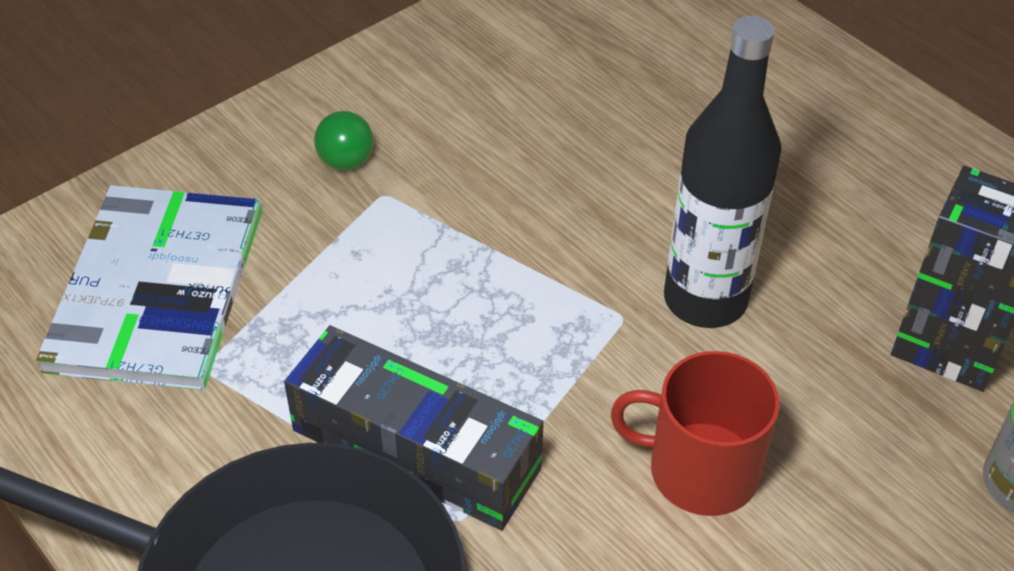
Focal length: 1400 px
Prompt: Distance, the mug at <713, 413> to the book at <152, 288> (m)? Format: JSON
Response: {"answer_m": 0.497}

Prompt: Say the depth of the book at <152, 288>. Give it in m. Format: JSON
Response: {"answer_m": 1.229}

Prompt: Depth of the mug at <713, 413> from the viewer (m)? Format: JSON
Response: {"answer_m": 1.143}

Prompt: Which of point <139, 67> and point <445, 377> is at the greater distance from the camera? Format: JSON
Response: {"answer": "point <139, 67>"}

